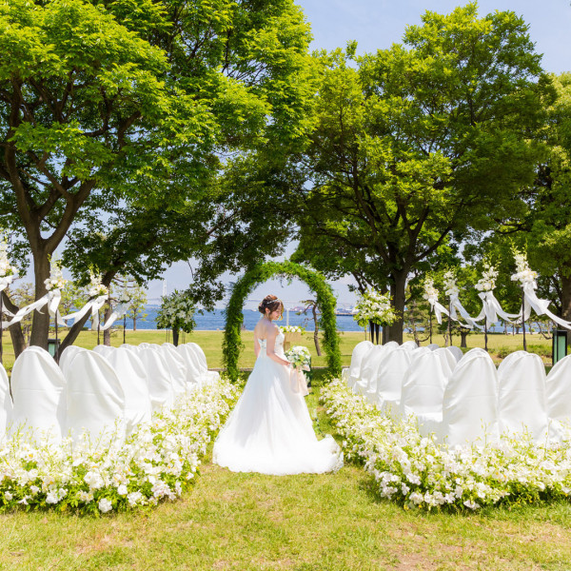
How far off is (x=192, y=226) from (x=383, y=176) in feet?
22.9

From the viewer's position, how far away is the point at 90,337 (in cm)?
5047

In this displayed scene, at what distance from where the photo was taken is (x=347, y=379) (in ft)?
37.8

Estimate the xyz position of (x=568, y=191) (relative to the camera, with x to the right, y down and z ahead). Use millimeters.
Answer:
(10514, -3481, 17859)

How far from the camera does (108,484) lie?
4543 mm

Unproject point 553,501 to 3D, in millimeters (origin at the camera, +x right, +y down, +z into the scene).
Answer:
(2709, 2180, 4863)

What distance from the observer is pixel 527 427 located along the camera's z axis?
5312 mm

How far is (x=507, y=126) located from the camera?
17.5 metres

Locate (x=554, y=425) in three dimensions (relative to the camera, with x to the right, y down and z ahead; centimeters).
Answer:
(303, 158, 542)

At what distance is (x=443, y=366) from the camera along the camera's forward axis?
7031 millimetres

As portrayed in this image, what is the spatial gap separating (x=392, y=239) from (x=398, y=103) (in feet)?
16.2

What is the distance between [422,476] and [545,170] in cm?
2056

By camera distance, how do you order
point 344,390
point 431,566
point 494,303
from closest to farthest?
point 431,566, point 344,390, point 494,303

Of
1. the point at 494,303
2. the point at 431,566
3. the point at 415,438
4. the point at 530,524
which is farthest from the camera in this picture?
the point at 494,303

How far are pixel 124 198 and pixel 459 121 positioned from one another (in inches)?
494

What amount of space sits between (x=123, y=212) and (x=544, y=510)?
1701 cm

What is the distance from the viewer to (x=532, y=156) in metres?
16.0

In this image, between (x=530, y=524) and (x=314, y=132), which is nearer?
(x=530, y=524)

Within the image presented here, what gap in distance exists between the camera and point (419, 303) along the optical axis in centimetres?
3388

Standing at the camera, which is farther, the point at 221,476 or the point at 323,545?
the point at 221,476

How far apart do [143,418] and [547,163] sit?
20.1 meters

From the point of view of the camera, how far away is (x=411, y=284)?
21.2 m

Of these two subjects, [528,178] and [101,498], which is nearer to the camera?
[101,498]
